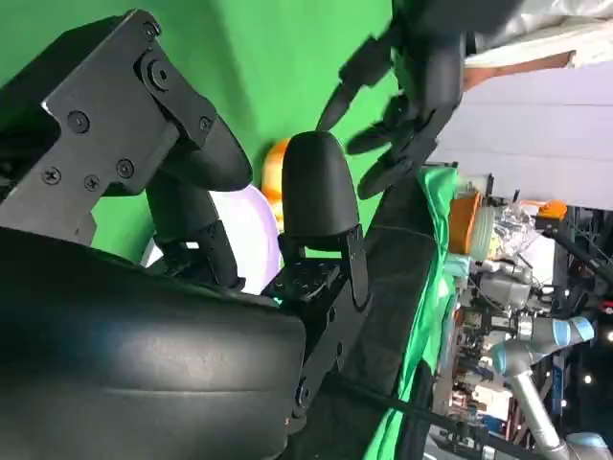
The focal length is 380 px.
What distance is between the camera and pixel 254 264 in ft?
1.415

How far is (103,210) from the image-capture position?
0.265 m

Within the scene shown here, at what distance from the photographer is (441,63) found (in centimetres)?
23.9
